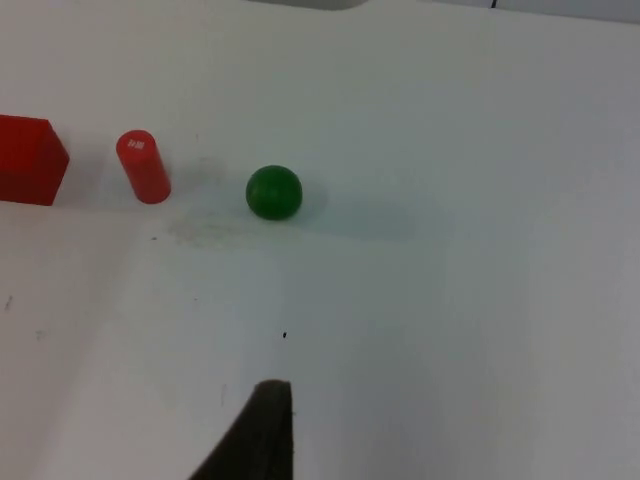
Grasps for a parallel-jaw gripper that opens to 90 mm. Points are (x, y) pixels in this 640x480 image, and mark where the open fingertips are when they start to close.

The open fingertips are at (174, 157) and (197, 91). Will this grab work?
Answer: No

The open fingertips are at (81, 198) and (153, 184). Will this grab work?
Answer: No

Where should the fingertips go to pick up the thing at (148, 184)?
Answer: [[112, 180], [177, 161]]

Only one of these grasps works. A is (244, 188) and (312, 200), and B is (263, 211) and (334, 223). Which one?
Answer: A

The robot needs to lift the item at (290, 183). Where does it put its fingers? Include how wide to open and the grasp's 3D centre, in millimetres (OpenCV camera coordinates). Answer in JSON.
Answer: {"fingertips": [[235, 190], [316, 212]], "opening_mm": 68, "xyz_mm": [-34, -45, 485]}

